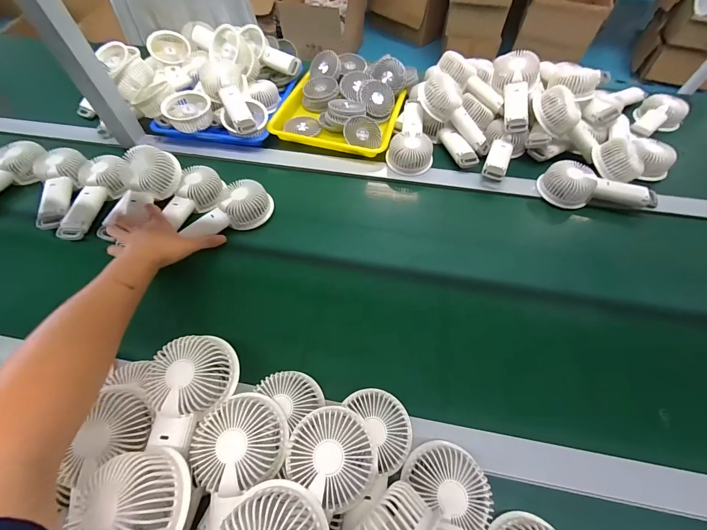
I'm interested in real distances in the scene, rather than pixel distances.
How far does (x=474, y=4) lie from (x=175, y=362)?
2.31m

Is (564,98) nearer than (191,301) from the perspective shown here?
No

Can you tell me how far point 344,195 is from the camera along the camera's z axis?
589 mm

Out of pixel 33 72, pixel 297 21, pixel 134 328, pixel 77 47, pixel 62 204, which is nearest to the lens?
pixel 134 328

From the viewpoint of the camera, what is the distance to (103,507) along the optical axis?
232mm

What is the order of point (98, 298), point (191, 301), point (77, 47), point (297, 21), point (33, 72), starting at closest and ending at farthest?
point (98, 298) < point (191, 301) < point (77, 47) < point (33, 72) < point (297, 21)

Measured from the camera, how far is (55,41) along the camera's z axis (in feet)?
1.53

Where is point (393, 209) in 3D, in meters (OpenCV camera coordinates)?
(0.076, -0.106, 0.583)

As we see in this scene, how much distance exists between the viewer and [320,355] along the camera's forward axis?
420mm

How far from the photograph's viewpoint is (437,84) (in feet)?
1.88

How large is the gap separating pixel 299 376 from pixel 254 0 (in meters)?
2.54

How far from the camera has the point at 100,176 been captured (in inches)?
21.31

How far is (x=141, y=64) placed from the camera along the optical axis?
593 mm

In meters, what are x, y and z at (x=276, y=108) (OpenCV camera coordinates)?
(-0.161, -0.327, 0.640)

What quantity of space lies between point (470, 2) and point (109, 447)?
7.823 feet

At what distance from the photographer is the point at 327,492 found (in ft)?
0.86

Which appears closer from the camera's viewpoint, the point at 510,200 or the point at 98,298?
the point at 98,298

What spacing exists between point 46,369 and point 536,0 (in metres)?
2.41

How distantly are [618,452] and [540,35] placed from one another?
2241mm

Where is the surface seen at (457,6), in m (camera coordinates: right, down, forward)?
(0.606, -1.509, 1.788)

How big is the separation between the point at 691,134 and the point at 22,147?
170.6cm

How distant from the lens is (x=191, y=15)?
2.687 ft

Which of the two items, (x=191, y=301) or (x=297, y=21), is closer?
(x=191, y=301)
